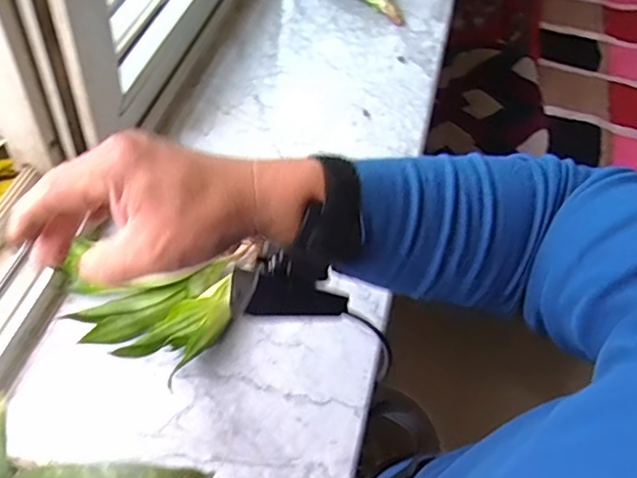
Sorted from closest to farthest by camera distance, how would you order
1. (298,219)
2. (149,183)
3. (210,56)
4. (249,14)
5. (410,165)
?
(149,183) < (298,219) < (410,165) < (210,56) < (249,14)

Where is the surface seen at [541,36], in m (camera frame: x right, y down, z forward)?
(0.643, -0.585, 1.666)

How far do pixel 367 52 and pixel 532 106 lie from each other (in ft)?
2.942

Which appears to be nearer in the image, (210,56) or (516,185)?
(516,185)

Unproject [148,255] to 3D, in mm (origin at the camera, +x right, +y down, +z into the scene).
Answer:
(-84, 8, 273)

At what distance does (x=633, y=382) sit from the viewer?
226 mm

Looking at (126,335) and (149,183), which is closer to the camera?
(149,183)

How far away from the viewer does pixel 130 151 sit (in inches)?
10.70

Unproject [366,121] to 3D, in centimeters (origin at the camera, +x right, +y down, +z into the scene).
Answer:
(5.2, -12.8, 61.6)

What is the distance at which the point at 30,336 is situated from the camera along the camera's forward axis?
418mm

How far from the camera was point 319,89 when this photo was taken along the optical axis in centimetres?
63.2

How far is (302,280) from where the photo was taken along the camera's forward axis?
13.30 inches

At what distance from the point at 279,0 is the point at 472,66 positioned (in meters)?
0.884

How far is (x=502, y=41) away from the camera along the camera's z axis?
62.58 inches

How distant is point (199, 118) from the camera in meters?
0.584

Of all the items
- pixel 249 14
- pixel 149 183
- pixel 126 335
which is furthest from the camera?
pixel 249 14

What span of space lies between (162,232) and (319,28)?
1.671 feet

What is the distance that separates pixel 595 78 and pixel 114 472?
1.665 meters

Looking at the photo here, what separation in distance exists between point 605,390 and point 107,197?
0.785 ft

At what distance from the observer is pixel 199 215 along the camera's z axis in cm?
27.6

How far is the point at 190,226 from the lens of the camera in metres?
0.276

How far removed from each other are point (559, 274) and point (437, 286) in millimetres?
74

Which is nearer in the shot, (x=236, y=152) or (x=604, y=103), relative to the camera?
(x=236, y=152)
